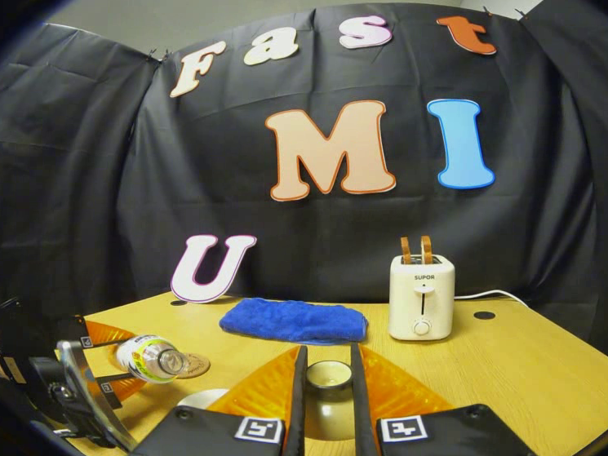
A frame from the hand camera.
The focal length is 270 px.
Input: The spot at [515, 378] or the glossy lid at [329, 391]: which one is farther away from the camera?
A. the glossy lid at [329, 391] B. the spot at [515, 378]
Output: B.
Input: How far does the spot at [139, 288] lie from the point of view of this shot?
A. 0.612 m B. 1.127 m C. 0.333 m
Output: B.
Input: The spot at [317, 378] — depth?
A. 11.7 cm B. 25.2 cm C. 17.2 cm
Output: A.
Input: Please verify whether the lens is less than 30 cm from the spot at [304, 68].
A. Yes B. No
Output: B.
